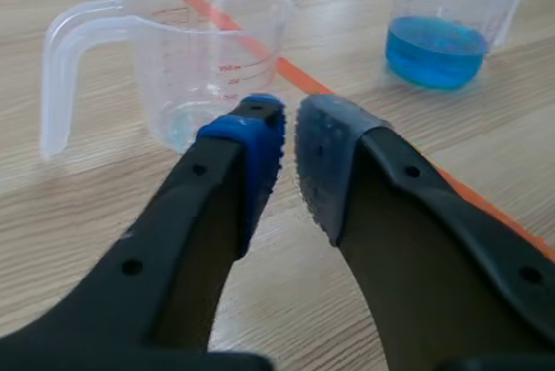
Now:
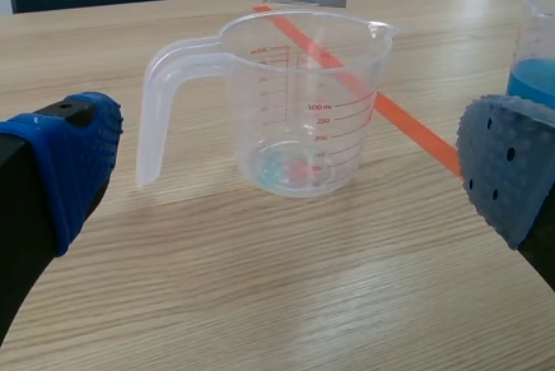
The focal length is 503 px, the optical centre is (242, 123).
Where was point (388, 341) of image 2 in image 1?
[304, 277]
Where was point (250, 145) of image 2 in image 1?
[159, 109]
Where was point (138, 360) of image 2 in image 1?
hidden
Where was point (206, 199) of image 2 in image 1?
[117, 165]
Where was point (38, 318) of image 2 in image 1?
out of view
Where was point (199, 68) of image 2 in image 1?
[104, 32]
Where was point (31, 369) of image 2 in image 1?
out of view
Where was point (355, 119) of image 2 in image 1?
[260, 77]
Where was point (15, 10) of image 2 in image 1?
out of view
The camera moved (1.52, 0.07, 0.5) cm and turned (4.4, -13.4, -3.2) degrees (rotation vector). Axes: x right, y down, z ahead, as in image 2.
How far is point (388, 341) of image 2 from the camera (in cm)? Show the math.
Match in image 1: (304, 277)
Lens distortion: small
Corrected for the turn = (304, 277) rotated by (-4.4, 13.4, 3.2) degrees = (422, 338)
Shift in x = 422 - 388 = 34 px
Pixels from centre = 422 - 242 = 180 px
Depth = (focal length · move right - pixels from centre · move ahead) / shift = (503 · 1.52 - 180 · 0.5) / 34 = (764.56 - 90) / 34 = 674.56 / 34 = 19.8 cm
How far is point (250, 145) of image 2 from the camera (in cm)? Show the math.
Match in image 1: (159, 109)
Lens distortion: small
Corrected for the turn = (159, 109) rotated by (-4.4, 13.4, 3.2) degrees = (277, 146)
Shift in x = 277 - 250 = 27 px
Pixels from centre = 277 - 242 = 35 px
Depth = (focal length · move right - pixels from centre · move ahead) / shift = (503 · 1.52 - 35 · 0.5) / 27 = (764.56 - 17.5) / 27 = 747.06 / 27 = 27.7 cm
